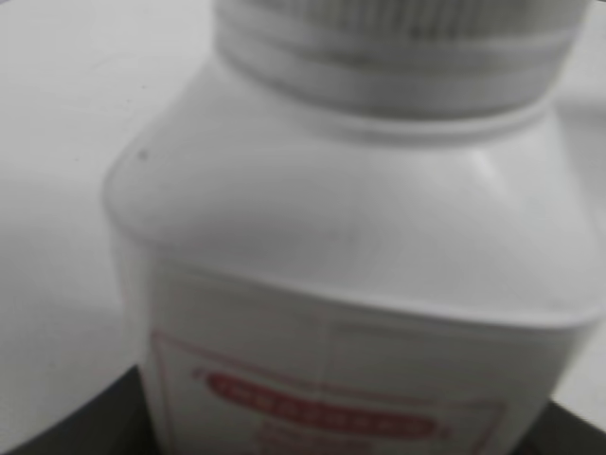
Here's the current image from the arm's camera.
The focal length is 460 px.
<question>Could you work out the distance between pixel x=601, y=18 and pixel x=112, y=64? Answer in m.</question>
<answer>Best guess: 0.404 m.</answer>
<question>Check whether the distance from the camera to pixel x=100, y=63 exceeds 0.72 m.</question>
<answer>No</answer>
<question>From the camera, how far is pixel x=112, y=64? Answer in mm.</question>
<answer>Roughly 288 mm from the viewpoint.</answer>
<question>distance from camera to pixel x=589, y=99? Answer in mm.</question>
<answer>Estimated at 289 mm.</answer>
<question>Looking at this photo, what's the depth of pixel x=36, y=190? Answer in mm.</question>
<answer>It's roughly 192 mm from the lens.</answer>
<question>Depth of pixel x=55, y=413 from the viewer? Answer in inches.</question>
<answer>It's roughly 4.8 in from the lens.</answer>
